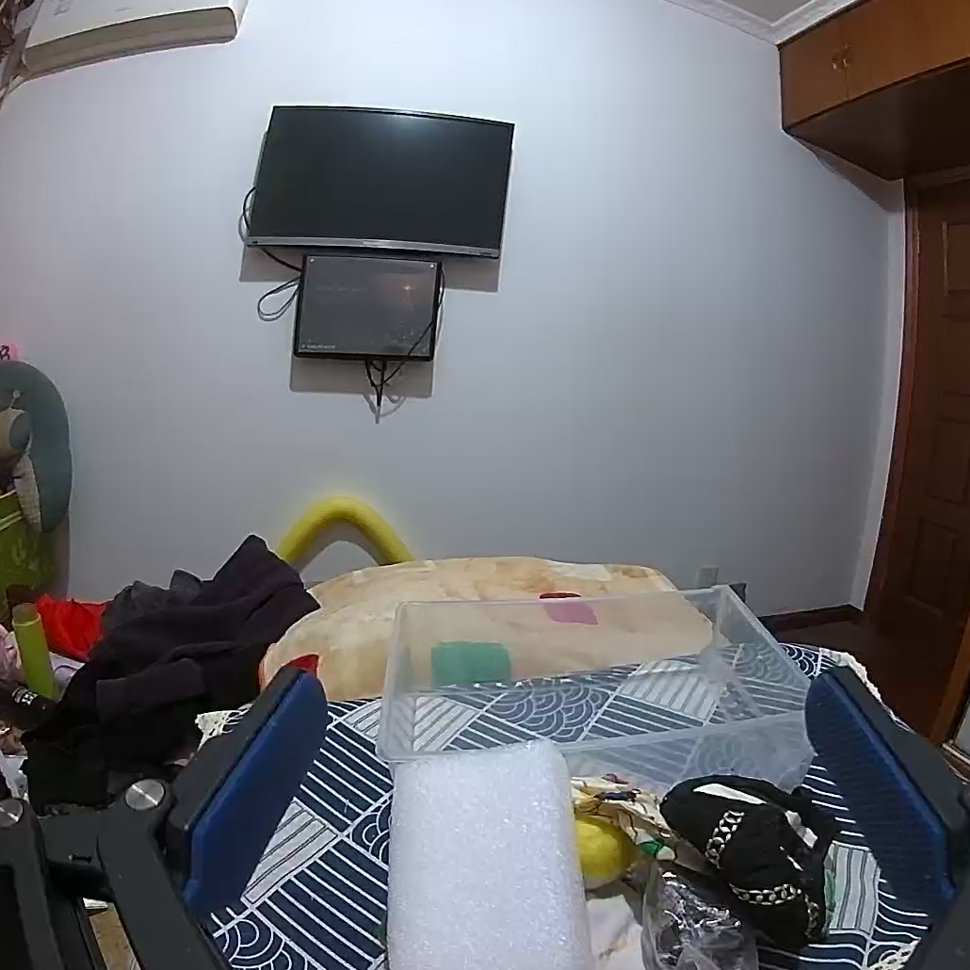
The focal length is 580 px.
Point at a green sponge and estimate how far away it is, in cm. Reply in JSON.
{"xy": [464, 662], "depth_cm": 41.4}
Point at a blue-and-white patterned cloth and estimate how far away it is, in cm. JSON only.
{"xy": [302, 938], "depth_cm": 20.2}
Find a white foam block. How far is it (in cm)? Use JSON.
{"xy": [485, 879], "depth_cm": 19.2}
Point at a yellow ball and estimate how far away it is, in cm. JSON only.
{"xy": [606, 853], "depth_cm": 21.9}
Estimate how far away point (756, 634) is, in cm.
38.3
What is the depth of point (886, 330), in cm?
214.9
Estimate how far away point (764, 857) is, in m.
0.182
